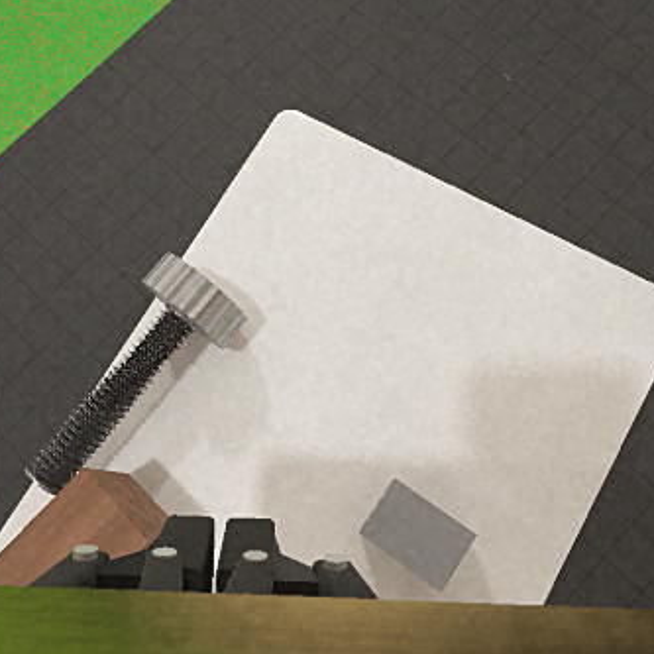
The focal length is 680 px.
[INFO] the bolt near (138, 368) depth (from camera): 292 mm
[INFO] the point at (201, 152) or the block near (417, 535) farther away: the point at (201, 152)
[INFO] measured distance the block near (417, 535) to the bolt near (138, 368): 137 mm
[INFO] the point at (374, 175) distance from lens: 347 mm
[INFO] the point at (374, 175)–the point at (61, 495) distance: 210 mm
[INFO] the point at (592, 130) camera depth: 351 mm
